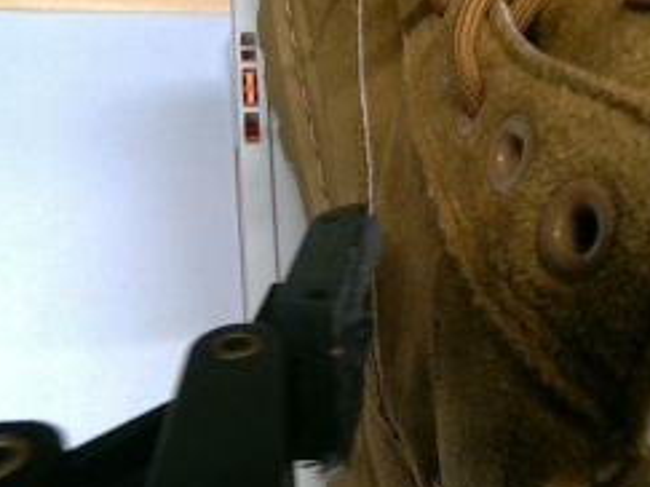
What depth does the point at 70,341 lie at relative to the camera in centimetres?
33.8

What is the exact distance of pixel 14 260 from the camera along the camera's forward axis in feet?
1.109

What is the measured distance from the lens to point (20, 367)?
33.4 centimetres

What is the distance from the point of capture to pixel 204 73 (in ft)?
1.176

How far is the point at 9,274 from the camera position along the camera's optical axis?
1.106ft

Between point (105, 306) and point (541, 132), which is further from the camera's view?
point (105, 306)

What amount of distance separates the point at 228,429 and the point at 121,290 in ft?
0.975

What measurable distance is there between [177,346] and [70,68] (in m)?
0.169

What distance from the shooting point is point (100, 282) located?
0.342 metres

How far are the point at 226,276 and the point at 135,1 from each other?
17.7 cm

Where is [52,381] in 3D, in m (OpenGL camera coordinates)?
(-0.143, -0.073, -0.335)

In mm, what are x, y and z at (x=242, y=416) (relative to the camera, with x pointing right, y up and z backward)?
(-9, -18, -65)

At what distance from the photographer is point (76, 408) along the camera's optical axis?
33.6 centimetres

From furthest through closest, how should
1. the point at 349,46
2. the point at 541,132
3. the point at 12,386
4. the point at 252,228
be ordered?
1. the point at 12,386
2. the point at 252,228
3. the point at 349,46
4. the point at 541,132

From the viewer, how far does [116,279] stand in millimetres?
343

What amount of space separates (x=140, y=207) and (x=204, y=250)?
0.043 m

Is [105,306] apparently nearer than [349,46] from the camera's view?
No

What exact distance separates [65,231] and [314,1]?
24.2 centimetres

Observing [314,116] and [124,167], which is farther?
[124,167]

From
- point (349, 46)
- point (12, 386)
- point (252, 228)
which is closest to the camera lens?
point (349, 46)

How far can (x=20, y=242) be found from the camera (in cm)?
33.9

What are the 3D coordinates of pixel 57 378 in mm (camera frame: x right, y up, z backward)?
(-140, -72, -336)

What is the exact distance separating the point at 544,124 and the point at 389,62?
6.8cm
